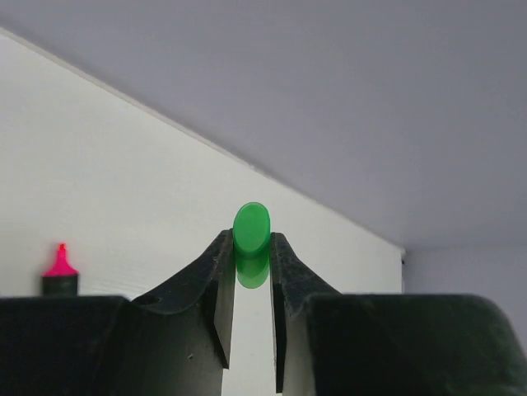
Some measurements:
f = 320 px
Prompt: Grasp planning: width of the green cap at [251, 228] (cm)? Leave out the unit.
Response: 1.4

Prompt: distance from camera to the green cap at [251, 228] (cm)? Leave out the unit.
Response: 13.2

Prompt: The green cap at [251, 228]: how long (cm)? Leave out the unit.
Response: 3.6

